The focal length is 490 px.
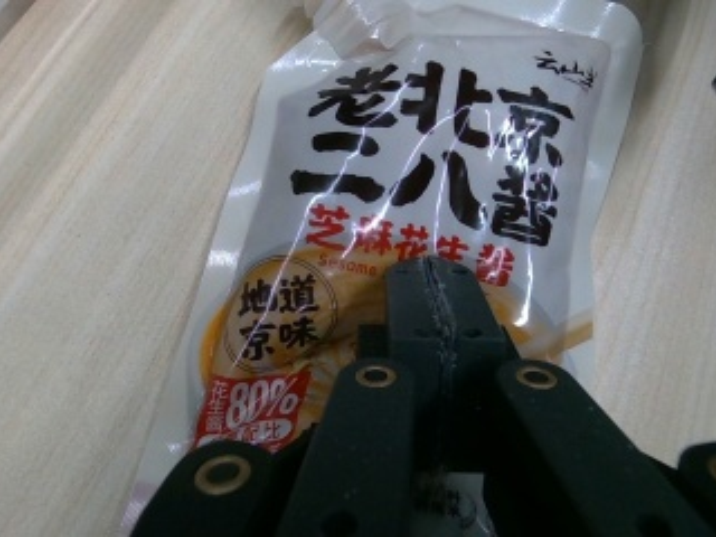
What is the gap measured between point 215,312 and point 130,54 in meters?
0.07

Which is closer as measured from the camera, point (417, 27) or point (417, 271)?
point (417, 271)

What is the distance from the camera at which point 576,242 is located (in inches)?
4.66

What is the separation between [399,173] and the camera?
101mm

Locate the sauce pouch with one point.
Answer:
(412, 168)

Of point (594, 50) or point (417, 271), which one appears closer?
point (417, 271)

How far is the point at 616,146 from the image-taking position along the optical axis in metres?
0.13

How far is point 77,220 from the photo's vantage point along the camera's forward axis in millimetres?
116

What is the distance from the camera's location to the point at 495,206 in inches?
4.06

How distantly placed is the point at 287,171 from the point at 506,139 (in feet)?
0.16

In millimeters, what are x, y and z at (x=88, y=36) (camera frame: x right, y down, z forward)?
(-71, -61, 131)

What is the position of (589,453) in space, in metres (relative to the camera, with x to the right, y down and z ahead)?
(0.026, 0.020, 0.052)

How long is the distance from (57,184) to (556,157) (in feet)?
0.38

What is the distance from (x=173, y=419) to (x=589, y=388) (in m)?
0.10

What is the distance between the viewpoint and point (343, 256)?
0.322 feet

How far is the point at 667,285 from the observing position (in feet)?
0.40

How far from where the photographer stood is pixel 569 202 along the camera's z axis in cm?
10.8
